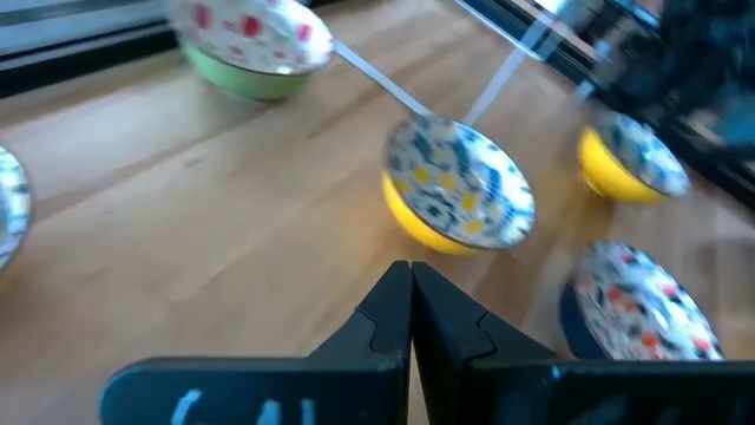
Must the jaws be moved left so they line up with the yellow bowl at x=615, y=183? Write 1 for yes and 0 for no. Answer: 0
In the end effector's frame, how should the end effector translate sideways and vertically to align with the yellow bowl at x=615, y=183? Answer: right 0.228 m; down 0.045 m
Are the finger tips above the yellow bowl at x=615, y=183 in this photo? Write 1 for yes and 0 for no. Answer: 0
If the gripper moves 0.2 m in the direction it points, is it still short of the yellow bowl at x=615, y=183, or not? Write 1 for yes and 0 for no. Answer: 1
